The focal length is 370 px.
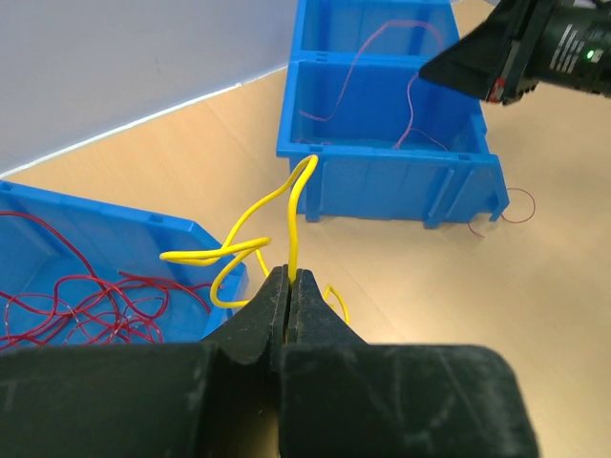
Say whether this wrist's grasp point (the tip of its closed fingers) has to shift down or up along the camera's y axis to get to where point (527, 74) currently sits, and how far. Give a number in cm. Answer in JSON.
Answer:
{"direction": "up", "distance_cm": 14.6}

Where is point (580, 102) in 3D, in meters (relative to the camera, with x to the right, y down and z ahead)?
(0.412, -0.199, 0.559)

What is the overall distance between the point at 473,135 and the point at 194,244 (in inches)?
13.52

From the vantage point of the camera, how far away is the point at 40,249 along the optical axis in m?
0.375

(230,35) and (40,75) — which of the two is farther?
(230,35)

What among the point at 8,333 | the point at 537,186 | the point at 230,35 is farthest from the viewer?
the point at 230,35

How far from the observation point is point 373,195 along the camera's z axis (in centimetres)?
39.2

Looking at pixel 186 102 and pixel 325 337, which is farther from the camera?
pixel 186 102

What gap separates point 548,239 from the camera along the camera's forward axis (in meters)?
0.422

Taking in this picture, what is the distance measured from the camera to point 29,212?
1.051 ft

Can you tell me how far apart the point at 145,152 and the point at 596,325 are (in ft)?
1.799

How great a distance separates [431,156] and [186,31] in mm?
354

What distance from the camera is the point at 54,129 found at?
0.462 m

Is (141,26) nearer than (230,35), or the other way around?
(141,26)

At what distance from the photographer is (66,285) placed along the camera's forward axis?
1.227ft

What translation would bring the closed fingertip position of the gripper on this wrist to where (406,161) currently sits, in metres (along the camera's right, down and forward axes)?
(0.094, -0.082, 0.188)

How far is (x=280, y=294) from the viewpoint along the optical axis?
11.1cm

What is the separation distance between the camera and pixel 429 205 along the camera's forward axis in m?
0.400

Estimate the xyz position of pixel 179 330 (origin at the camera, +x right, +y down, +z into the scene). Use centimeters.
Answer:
(-12.3, 9.2, 35.4)

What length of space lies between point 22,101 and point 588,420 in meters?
0.656

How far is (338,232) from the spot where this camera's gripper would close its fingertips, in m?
0.276

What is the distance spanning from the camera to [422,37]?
0.527 meters

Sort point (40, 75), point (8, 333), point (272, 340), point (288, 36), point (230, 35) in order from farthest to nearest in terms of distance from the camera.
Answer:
1. point (288, 36)
2. point (230, 35)
3. point (40, 75)
4. point (8, 333)
5. point (272, 340)

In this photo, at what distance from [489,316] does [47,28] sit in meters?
0.542

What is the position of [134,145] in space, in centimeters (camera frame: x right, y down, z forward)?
(-23.0, -11.7, 49.0)

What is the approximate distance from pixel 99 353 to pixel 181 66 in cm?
54.6

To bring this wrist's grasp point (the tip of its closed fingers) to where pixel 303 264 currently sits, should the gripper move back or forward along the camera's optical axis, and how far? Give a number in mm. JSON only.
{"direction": "forward", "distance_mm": 249}
